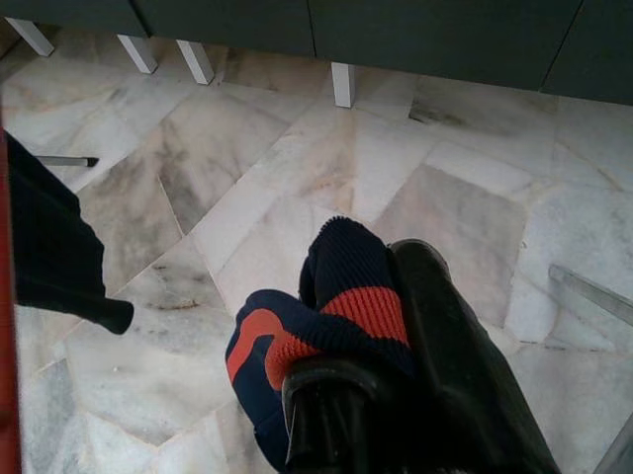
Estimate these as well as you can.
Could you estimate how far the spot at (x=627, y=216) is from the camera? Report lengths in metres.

about 0.744 m

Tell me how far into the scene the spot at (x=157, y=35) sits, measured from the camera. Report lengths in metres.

about 0.853 m

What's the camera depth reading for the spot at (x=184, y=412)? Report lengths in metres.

about 0.702 m

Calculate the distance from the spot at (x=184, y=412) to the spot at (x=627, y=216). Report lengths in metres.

about 0.889 m

